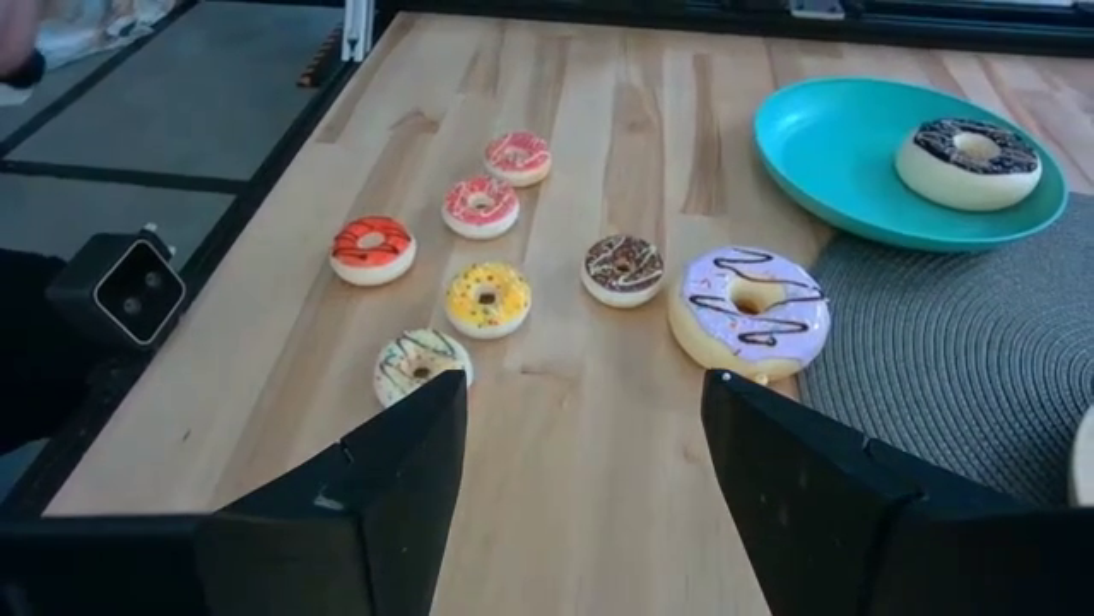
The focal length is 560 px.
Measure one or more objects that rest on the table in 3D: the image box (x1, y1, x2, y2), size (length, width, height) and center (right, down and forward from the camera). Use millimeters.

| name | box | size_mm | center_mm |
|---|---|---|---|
| yellow donut | [446, 262, 532, 339] | [44, 43, 18] | [-33, -2, 312] |
| white donut | [581, 234, 665, 308] | [45, 45, 18] | [43, -19, 328] |
| white donut | [328, 216, 417, 286] | [46, 44, 20] | [-103, -30, 333] |

